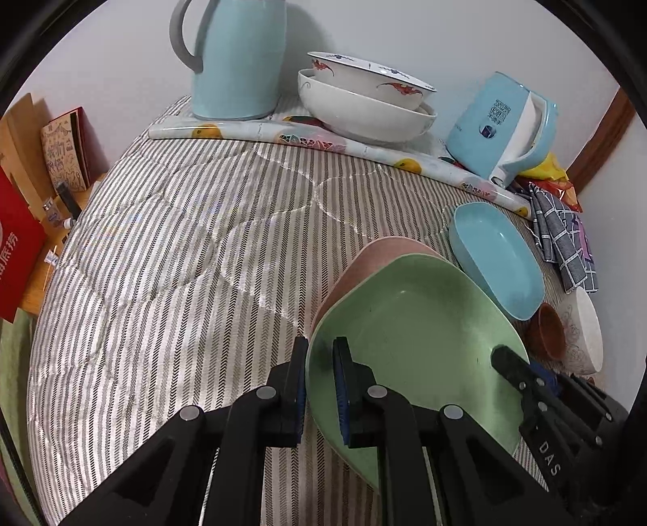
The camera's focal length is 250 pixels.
Question: Between the spot at (345, 87) and the spot at (518, 205), which is at greater depth? Answer in JSON.
Answer: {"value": "spot at (518, 205)"}

Question: Find the depth of the spot at (424, 312). In metres, please. Answer in JSON.
Answer: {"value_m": 0.15}

Question: Please determine whether the spot at (421, 139) is closer to the camera than the spot at (432, 385). Answer in JSON.
Answer: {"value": false}

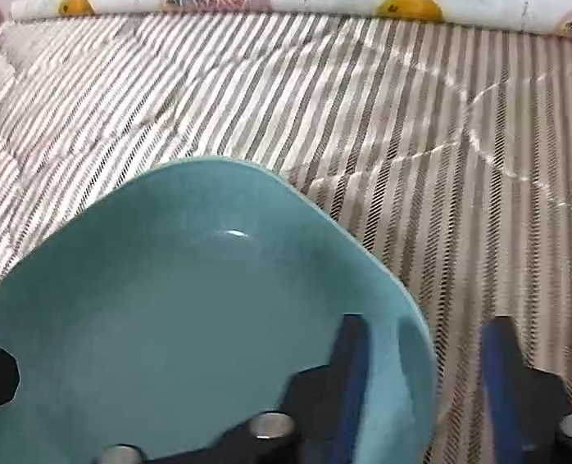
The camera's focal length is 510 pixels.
Question: Between the spot at (256, 462) and the spot at (461, 330), which is at greater depth? Answer in JSON.
Answer: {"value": "spot at (461, 330)"}

Question: Find the depth of the spot at (100, 131). In metres, please. Answer in JSON.
Answer: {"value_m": 0.27}

Question: Please determine whether the spot at (515, 164) is closer to the camera than the spot at (75, 401). Answer in JSON.
Answer: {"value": false}

